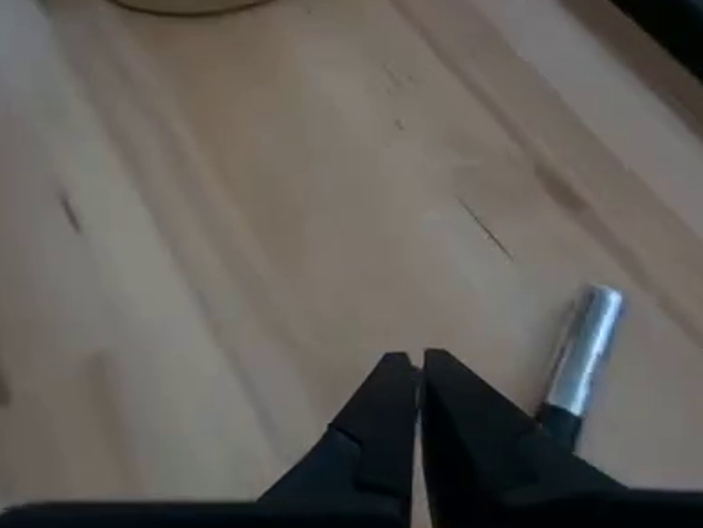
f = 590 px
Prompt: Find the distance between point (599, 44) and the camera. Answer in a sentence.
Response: The distance between the lens and point (599, 44) is 8.2 inches.

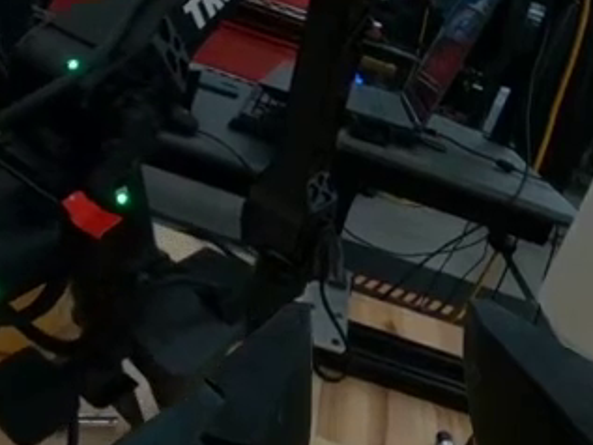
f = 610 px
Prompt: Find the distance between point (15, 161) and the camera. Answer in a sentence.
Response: The distance between the lens and point (15, 161) is 11.8 inches.

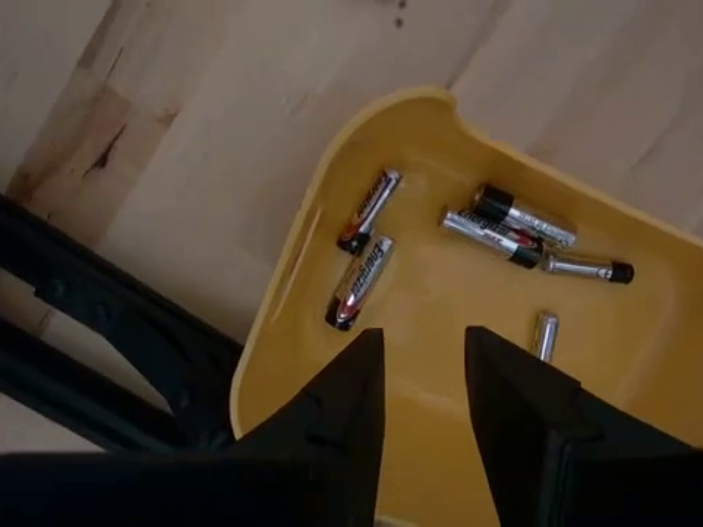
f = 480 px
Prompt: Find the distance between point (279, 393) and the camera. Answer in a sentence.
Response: The distance between the lens and point (279, 393) is 7.7 inches.

